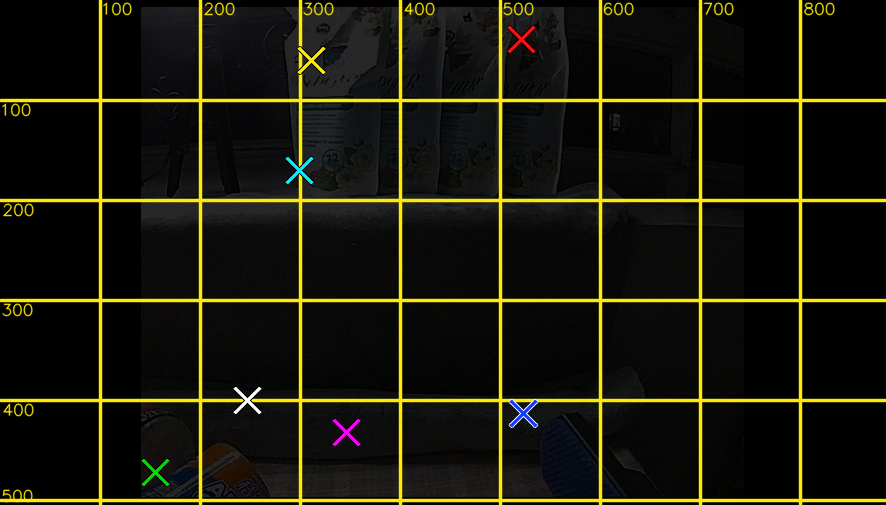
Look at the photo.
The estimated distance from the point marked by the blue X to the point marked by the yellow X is 39 cm.
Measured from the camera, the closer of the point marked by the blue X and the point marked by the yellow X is the point marked by the blue X.
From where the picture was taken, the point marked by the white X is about 37 cm away.
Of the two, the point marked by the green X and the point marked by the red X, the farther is the point marked by the red X.
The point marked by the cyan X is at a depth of 50 cm.
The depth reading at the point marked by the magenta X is 38 cm.
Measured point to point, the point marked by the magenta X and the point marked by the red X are 43 cm apart.
